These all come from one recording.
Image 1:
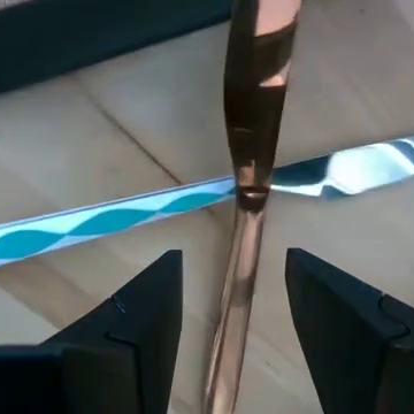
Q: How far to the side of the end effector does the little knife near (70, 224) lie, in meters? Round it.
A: 0.06m to the left
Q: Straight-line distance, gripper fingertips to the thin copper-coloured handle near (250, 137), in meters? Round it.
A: 0.04m
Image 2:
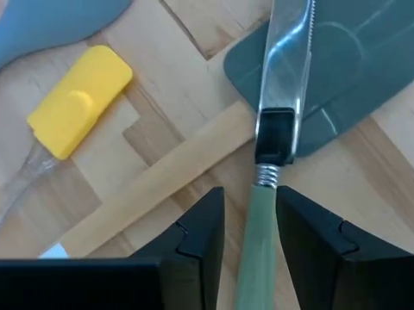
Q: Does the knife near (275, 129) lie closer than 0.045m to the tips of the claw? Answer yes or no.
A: yes
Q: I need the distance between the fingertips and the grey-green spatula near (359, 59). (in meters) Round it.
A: 0.08m
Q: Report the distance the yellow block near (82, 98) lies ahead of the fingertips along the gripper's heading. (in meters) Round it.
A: 0.04m
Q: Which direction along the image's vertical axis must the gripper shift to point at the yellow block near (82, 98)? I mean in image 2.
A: up
